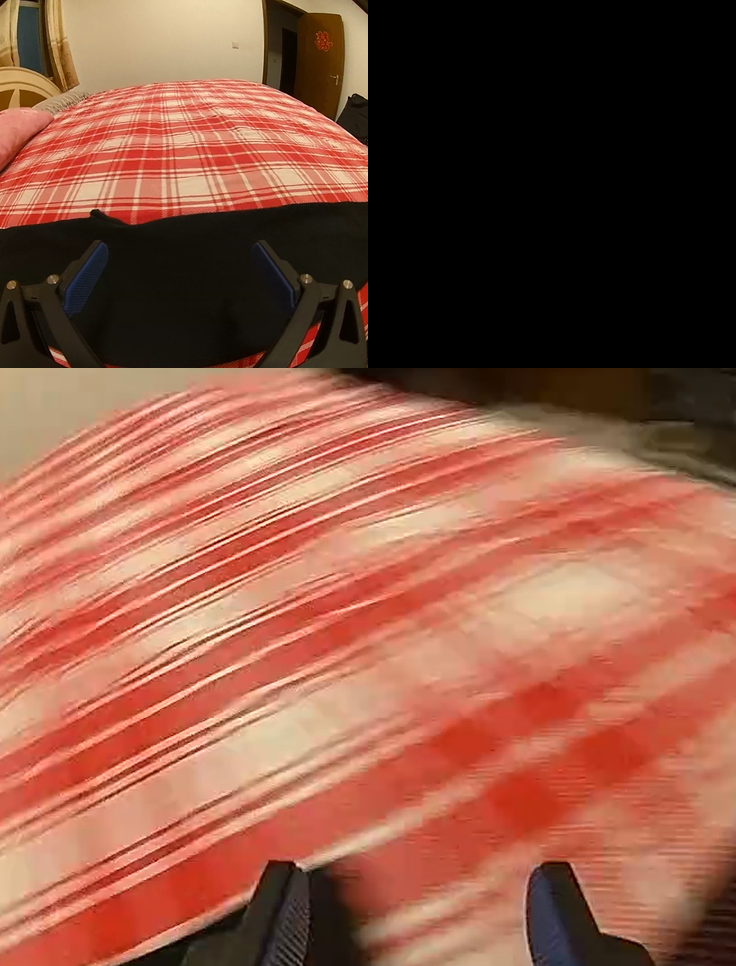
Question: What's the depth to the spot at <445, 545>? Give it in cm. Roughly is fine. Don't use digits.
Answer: Forty-six centimetres.

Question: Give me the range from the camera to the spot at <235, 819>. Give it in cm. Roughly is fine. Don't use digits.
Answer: Thirty centimetres.

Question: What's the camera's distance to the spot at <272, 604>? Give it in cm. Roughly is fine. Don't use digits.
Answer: Forty-six centimetres.

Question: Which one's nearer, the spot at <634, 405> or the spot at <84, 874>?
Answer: The spot at <84, 874>.

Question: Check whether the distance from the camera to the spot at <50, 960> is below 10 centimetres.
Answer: Nope.

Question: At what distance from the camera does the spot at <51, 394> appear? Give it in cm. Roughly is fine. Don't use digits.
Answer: One hundred ninety-seven centimetres.

